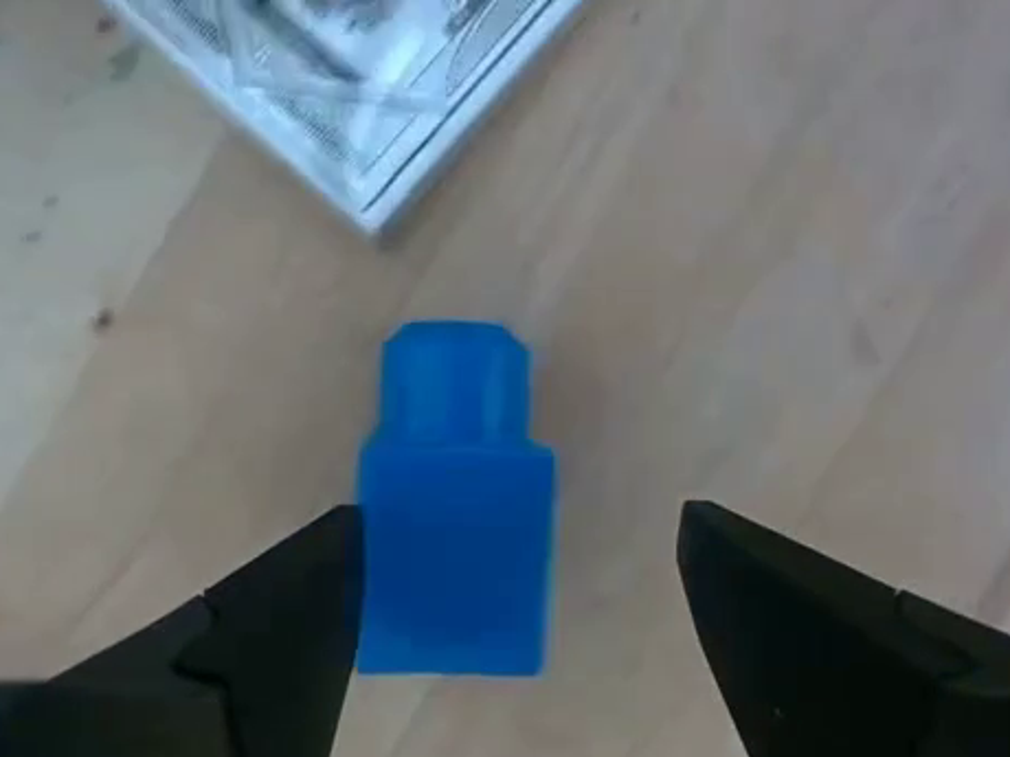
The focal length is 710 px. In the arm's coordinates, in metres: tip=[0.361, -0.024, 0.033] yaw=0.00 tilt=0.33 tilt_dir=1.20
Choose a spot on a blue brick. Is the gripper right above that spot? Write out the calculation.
Blue brick: at (455, 516)
Spot straight below the gripper: (512, 520)
Error right in the image ≈ -0.009 m
Error up in the image ≈ 0.001 m
Image right, in the arm's axes = (cos(yaw), sin(yaw)) = (cos(0.00), sin(0.00)) = (1.000, 0.000)
Image up, in the arm's axes = (-sin(yaw), cos(yaw)) = (0.000, 1.000)
Move = error right × image right + error up × image up = -0.009 × (1.000, 0.000) + 0.001 × (0.000, 1.000) = (-0.009, 0.001) m
New position = tip + move = (0.361, -0.024) + (-0.009, 0.001) = (0.352, -0.023) m
Distance to move = √((-0.009)² + 0.001²) = 0.009 m
Lined up (within 0.02 m)? 0.009 < 0.02, so yes
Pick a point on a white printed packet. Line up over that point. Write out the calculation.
White printed packet: at (358, 88)
Spot straight below the gripper: (512, 520)
Error right in the image ≈ -0.023 m
Error up in the image ≈ 0.072 m
Image right, in the arm's axes = (cos(yaw), sin(yaw)) = (cos(0.00), sin(0.00)) = (1.000, 0.000)
Image up, in the arm's axes = (-sin(yaw), cos(yaw)) = (0.000, 1.000)
Move = error right × image right + error up × image up = -0.023 × (1.000, 0.000) + 0.072 × (0.000, 1.000) = (-0.023, 0.072) m
New position = tip + move = (0.361, -0.024) + (-0.023, 0.072) = (0.338, 0.048) m
Distance to move = √((-0.023)² + 0.072²) = 0.076 m
Already lined up (within 0.02 m)? 0.076 ≥ 0.02, so no
